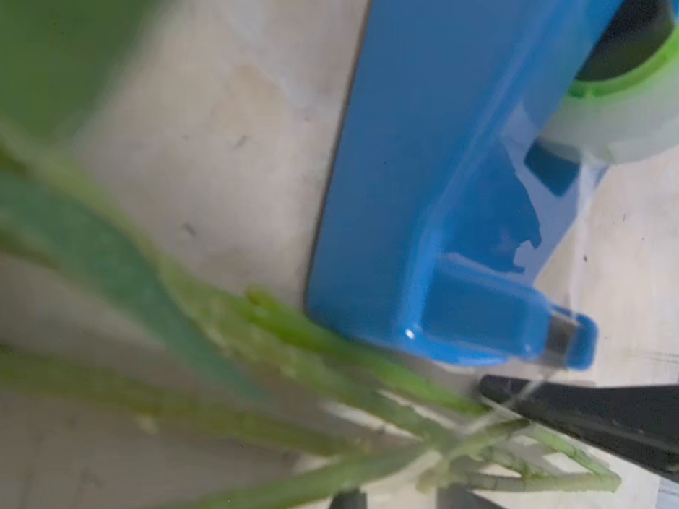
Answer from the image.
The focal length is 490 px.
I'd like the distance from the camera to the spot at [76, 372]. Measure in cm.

That's 6.6 centimeters.

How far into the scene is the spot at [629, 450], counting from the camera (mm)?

Around 119 millimeters.

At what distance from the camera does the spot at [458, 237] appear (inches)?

I'd say 3.0 inches.

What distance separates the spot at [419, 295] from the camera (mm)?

Roughly 72 millimeters.

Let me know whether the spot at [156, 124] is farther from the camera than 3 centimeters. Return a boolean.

true

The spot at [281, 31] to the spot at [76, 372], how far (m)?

Roughly 0.054 meters in a straight line.

